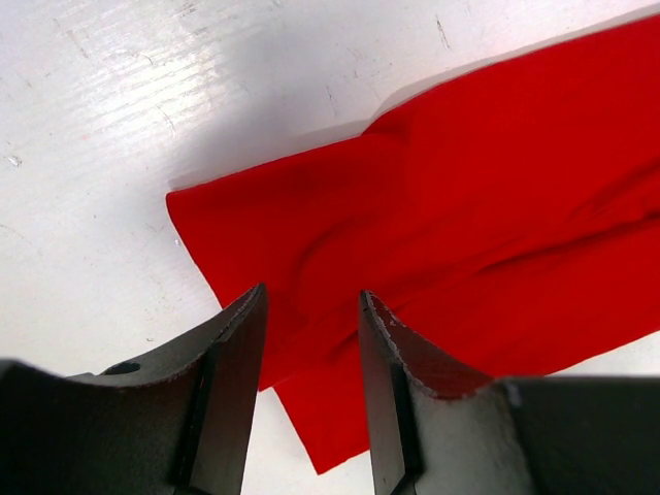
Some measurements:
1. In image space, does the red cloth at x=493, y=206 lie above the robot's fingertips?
Yes.
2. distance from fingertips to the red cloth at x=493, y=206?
I'd put it at 0.144 meters.
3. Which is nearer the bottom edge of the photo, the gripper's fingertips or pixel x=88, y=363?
Pixel x=88, y=363 is closer to the bottom edge than the gripper's fingertips.
